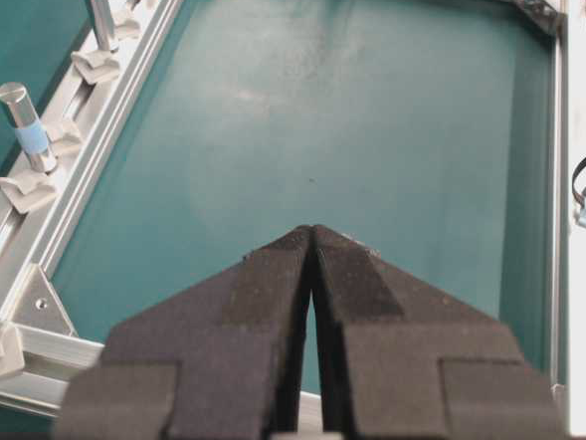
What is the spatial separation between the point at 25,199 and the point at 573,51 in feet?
1.045

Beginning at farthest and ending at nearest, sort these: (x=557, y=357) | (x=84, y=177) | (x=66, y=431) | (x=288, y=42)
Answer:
(x=288, y=42), (x=84, y=177), (x=557, y=357), (x=66, y=431)

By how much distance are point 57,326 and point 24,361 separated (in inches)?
0.77

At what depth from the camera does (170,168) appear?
0.345m

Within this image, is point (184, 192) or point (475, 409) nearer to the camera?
point (475, 409)

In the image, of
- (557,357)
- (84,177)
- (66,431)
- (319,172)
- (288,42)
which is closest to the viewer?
(66,431)

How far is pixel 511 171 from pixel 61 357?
0.254 m

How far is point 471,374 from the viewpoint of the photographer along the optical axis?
71 millimetres

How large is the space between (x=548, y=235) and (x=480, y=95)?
10.2 centimetres

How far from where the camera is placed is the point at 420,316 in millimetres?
87

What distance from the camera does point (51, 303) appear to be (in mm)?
278

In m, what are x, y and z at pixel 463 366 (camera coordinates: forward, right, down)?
(0.073, 0.020, 0.017)

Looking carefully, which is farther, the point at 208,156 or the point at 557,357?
the point at 208,156

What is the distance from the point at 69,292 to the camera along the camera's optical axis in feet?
0.996

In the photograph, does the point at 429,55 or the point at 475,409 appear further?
the point at 429,55

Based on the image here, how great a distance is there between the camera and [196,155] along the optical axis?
35.0 centimetres

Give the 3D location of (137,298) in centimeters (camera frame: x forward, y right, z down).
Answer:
(30.4, -7.5, 3.8)

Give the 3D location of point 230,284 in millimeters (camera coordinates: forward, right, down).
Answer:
(101, -10, 10)

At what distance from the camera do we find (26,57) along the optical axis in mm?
381

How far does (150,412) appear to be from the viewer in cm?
6.5

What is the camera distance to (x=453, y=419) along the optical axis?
6.6 centimetres

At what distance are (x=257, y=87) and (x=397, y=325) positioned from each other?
0.315 metres

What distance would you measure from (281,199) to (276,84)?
8.3cm
